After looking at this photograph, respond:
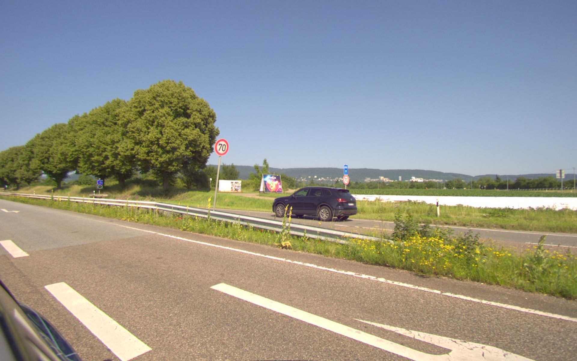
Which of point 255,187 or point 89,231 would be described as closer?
point 89,231

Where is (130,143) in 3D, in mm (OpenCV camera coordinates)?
(-19406, -4476, 37842)

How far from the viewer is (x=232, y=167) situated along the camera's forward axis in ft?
231

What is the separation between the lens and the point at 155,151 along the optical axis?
36.1 meters

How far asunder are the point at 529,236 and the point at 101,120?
57605 millimetres

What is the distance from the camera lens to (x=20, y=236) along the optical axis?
9113mm

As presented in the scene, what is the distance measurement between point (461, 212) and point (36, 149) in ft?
306

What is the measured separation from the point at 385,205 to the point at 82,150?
5330cm

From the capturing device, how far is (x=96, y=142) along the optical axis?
47569 mm

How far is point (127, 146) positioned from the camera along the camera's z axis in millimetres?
37466

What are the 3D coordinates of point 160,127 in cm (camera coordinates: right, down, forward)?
(-1586, -651, 3852)

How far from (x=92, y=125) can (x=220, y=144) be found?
53.1m

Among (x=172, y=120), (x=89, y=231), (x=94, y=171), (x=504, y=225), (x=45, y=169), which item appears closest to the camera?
(x=89, y=231)

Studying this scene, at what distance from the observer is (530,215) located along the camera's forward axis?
13946mm

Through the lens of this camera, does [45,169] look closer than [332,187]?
No

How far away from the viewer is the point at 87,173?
53.2 meters

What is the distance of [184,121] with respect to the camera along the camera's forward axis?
40.1 m

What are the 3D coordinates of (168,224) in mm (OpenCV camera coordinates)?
(-4084, 1557, 10608)

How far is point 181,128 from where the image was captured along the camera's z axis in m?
41.3

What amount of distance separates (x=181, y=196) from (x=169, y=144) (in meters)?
7.11

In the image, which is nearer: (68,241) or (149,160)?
(68,241)

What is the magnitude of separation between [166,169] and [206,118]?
9046 millimetres

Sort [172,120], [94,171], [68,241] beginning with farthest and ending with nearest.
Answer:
1. [94,171]
2. [172,120]
3. [68,241]
